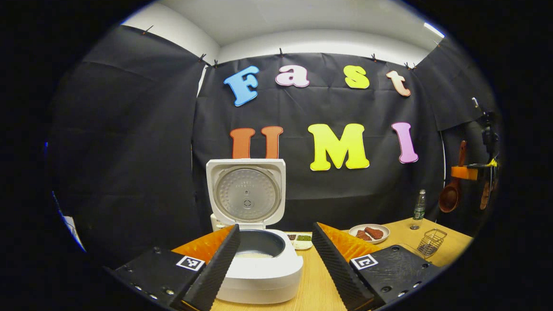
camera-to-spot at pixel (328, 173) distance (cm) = 84.2
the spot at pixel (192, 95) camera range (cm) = 89.1
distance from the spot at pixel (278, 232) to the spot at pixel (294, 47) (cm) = 145.1
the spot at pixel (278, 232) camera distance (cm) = 43.0
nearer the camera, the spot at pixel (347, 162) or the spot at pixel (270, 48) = spot at pixel (347, 162)
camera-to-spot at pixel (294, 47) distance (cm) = 98.6
